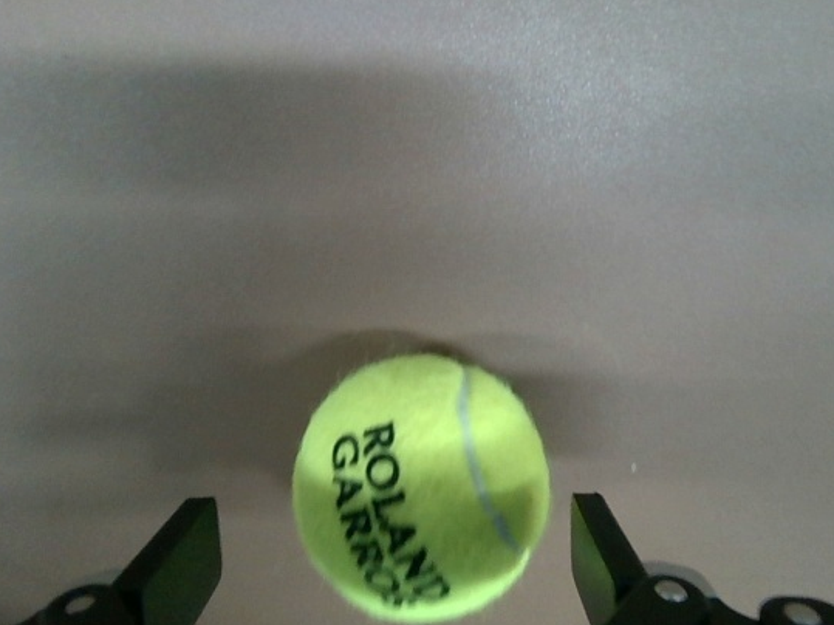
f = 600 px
### How far do I need to slide sideways to line up with the ball at <420, 484> (millimeters)? Reply in plain English.
Estimate: 7 mm to the right.

